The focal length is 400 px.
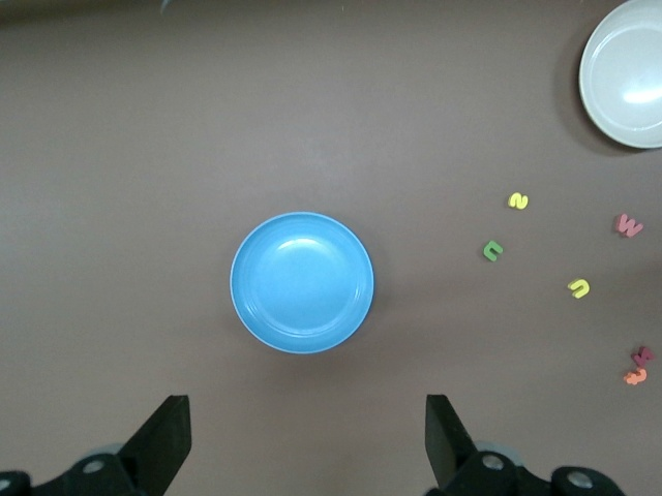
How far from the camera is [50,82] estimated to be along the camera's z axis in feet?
1.79

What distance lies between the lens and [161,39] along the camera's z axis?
1.785 ft

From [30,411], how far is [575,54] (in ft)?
3.07

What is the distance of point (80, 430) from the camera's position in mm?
588

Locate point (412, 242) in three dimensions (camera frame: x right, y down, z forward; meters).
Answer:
(0.111, -0.015, 0.572)

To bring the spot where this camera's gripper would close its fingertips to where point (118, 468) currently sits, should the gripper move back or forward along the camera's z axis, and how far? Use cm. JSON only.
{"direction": "back", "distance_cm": 6.1}

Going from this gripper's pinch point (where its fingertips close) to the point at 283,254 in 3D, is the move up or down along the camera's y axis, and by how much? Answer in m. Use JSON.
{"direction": "up", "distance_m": 0.059}

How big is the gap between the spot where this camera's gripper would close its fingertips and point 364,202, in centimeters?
42.7

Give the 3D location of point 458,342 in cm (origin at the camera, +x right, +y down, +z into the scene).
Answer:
(18.2, 13.1, 58.5)

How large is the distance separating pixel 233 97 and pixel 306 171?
143mm

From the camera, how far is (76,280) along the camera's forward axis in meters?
0.57

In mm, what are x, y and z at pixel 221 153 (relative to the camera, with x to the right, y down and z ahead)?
(-157, -139, 558)

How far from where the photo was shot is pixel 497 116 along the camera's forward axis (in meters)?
0.56

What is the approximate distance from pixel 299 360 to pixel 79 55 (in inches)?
20.60

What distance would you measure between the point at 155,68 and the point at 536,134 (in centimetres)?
53.8

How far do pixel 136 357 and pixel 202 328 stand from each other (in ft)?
0.35

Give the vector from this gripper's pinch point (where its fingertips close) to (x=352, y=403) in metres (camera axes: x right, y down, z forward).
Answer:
(0.037, 0.160, 0.426)

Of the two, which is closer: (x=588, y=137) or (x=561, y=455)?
(x=588, y=137)

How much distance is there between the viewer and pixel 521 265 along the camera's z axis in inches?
22.68

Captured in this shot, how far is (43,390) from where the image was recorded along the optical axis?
1.911ft

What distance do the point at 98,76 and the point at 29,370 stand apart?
1.420 ft

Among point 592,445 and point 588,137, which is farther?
point 592,445

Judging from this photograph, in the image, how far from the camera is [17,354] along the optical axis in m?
0.58

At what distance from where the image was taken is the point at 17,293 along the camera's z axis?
570 millimetres
